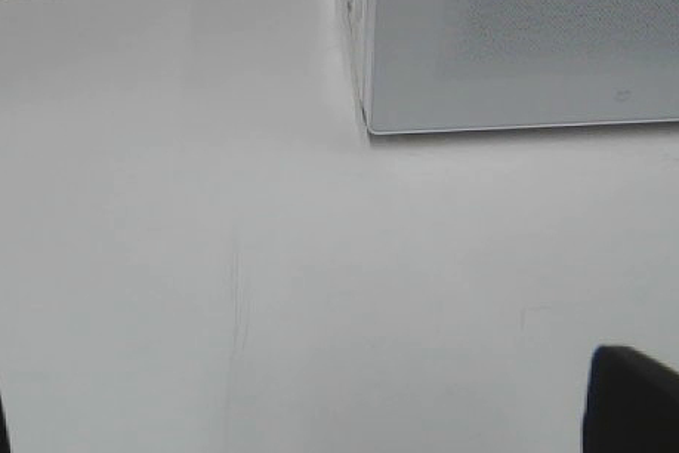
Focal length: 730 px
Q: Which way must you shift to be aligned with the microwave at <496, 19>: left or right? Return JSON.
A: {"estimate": "right"}
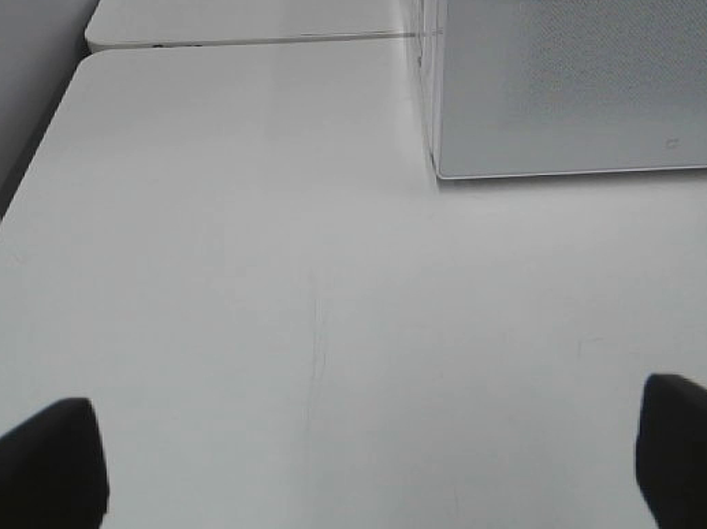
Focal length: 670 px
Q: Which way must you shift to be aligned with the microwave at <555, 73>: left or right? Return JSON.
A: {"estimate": "right"}
